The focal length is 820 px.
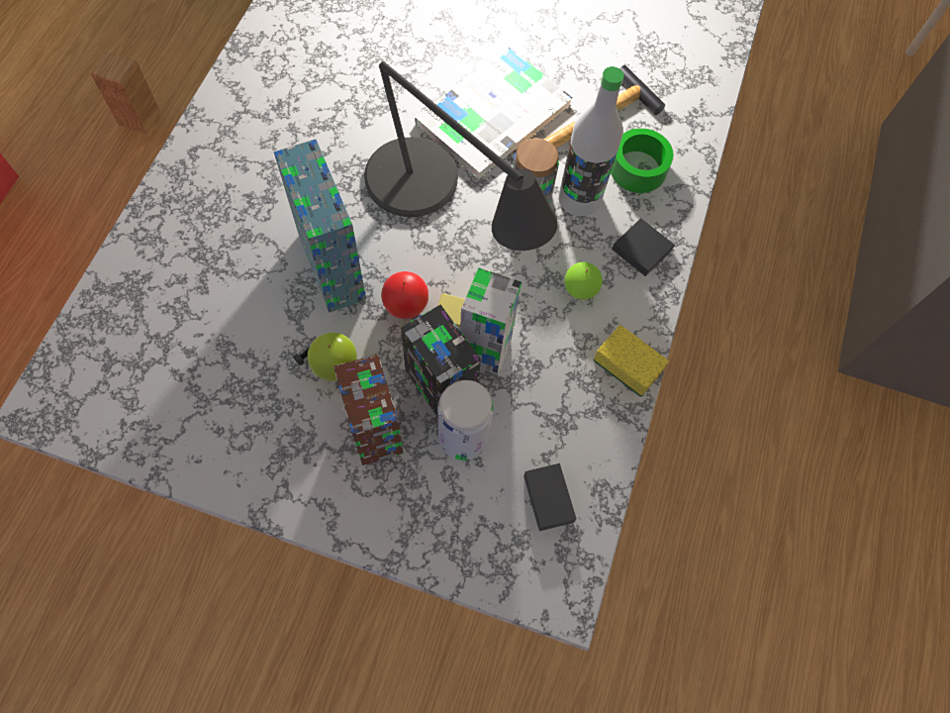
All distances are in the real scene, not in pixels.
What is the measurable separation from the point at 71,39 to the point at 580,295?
2057mm

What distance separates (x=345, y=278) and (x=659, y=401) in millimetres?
1127

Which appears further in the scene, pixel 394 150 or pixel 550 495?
pixel 394 150

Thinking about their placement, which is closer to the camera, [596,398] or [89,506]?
[596,398]

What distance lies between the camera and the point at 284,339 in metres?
1.30

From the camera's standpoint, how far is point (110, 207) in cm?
228.5

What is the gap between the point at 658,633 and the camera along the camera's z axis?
1887mm

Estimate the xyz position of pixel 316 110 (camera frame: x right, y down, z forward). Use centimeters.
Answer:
(-28.8, -44.5, 147.8)

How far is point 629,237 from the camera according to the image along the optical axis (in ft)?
4.50

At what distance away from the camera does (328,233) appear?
1117 millimetres

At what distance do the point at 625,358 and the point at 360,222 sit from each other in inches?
19.78

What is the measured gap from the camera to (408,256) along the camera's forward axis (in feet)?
4.48

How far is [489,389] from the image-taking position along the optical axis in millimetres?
1276

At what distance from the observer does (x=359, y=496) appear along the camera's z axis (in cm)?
120.1

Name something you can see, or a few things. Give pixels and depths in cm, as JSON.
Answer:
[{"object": "jar", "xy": [464, 420], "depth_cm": 109.7}, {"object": "box", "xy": [369, 409], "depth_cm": 109.7}]

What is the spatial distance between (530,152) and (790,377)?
1.18 m

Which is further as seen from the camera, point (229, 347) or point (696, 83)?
point (696, 83)

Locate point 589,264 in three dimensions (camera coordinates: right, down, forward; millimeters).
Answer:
(184, -147, 1311)
